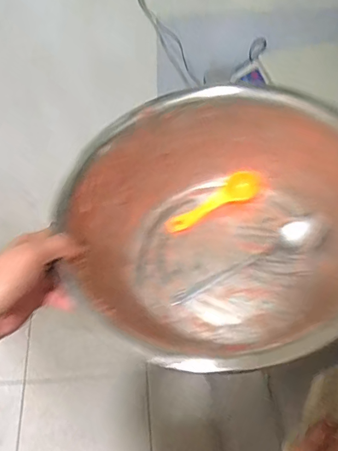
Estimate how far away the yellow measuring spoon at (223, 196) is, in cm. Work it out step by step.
Opposite edges: (165, 224), (261, 179)
True size across the line of sight: about 12.7 cm
Apparent size = sqrt((261 - 165)^2 + (224 - 179)^2) = 106 px
Focal length: about 400 px
Depth = focal length * true size / apparent size = 400 * 12.7 / 106 = 47.9 cm
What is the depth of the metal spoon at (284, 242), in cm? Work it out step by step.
Opposite edges: (175, 305), (309, 218)
True size across the line of sight: about 17.0 cm
Apparent size = sqrt((309 - 175)^2 + (305 - 218)^2) = 160 px
Depth = focal length * true size / apparent size = 400 * 17.0 / 160 = 42.5 cm
